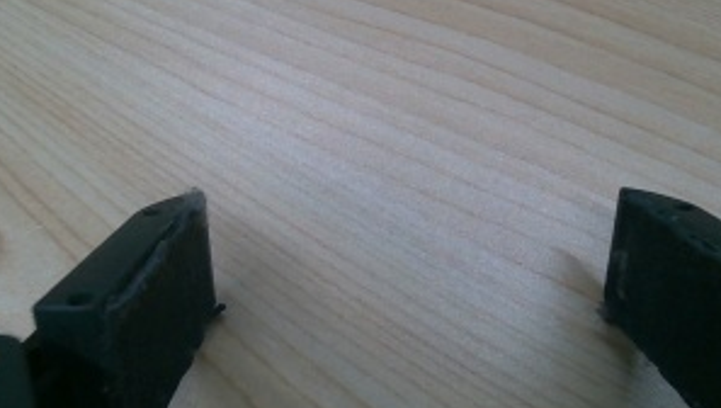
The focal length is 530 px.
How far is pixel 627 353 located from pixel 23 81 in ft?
0.512

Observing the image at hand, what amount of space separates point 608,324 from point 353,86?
8.0 centimetres

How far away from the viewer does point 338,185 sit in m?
0.121

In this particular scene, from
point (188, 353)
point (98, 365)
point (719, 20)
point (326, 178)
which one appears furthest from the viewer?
point (719, 20)

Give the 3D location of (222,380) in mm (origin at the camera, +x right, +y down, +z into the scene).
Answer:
(-27, 34, 103)

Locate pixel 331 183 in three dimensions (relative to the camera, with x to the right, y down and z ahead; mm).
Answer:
(-7, -5, 122)

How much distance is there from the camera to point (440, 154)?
0.411 ft

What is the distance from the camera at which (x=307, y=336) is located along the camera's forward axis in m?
0.107

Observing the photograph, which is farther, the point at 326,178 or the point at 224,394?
the point at 326,178

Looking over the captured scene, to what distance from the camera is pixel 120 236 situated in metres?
0.074

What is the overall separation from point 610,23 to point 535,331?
0.301ft

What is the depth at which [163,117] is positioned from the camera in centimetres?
13.0

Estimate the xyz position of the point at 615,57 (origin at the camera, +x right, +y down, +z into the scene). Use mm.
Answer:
(68, -39, 139)

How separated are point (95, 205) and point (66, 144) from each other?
20mm

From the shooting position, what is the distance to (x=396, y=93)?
0.437 feet

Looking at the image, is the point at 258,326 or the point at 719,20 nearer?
the point at 258,326

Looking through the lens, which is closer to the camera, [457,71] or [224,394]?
[224,394]

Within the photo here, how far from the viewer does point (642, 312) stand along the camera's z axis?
8.3 cm

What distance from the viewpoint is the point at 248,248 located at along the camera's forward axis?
0.115 m

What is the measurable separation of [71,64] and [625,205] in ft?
0.444

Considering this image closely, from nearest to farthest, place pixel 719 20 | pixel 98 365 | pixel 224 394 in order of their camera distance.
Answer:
pixel 98 365 < pixel 224 394 < pixel 719 20

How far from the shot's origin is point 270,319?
0.108m
